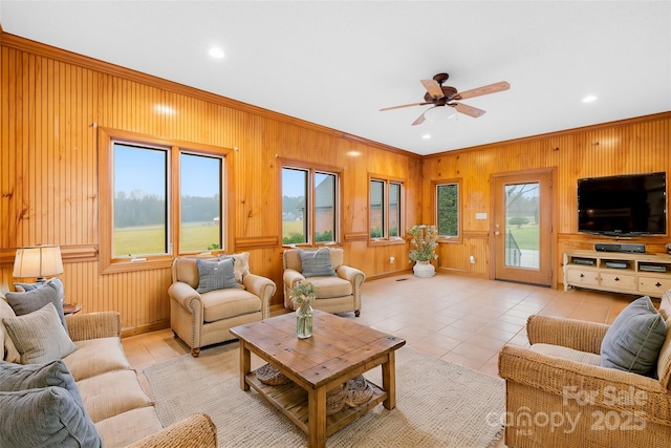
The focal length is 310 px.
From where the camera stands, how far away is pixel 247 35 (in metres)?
2.71

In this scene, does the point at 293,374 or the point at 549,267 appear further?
the point at 549,267

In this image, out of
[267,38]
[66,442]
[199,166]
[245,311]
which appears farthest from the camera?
[199,166]

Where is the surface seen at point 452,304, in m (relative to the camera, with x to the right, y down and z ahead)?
(1.79, 1.24, 4.71)

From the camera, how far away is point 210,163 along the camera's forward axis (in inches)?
165

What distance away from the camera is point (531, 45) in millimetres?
2846

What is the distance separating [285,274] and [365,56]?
277cm

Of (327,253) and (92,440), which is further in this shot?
(327,253)

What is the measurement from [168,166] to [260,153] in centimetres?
124

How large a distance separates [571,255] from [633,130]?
2.20 meters

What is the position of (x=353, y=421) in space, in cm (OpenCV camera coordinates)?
(12, 130, 202)

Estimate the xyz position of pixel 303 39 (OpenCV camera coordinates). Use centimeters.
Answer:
(-29, -166, 276)

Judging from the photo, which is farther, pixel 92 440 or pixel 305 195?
pixel 305 195

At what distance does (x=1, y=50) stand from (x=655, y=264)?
8.21 meters

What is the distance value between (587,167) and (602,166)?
0.20 meters

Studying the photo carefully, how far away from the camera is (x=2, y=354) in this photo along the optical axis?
147cm

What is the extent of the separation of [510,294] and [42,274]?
6147mm

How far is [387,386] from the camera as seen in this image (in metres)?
2.14

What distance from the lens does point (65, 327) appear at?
6.77ft

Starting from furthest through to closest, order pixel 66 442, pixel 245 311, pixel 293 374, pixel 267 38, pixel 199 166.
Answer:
pixel 199 166 > pixel 245 311 > pixel 267 38 > pixel 293 374 > pixel 66 442

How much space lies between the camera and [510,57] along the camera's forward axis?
3041 millimetres

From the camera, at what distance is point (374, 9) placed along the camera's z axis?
93.4 inches

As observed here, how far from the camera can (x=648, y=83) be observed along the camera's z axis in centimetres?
365
